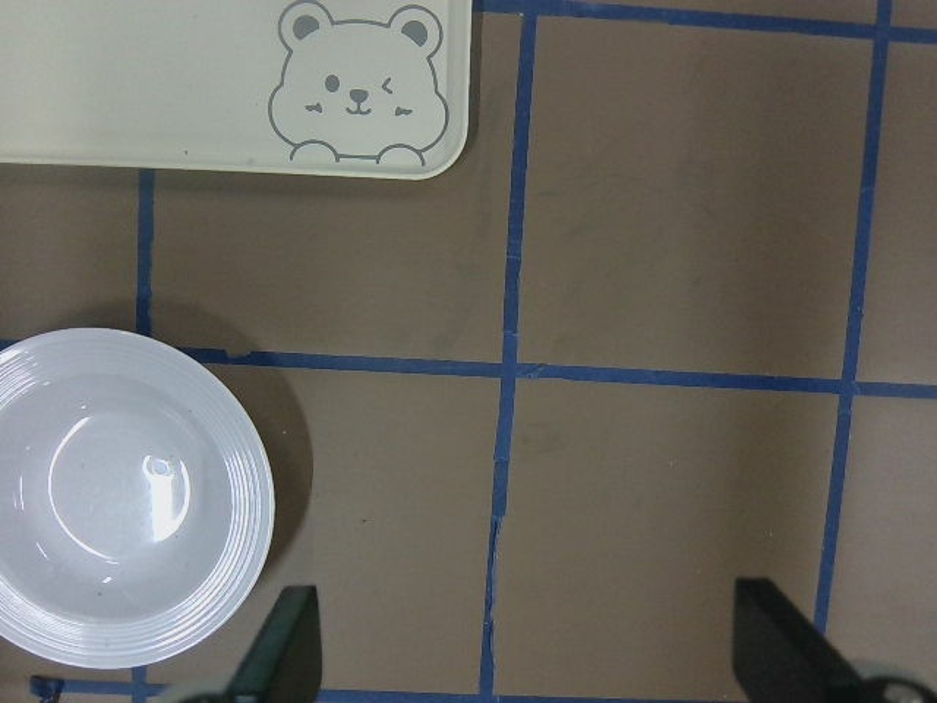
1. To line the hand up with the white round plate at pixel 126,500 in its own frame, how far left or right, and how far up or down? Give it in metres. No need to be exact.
0.25 metres to the left / 0.08 metres down
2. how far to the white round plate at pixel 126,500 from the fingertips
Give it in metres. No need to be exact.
roughly 0.39 metres
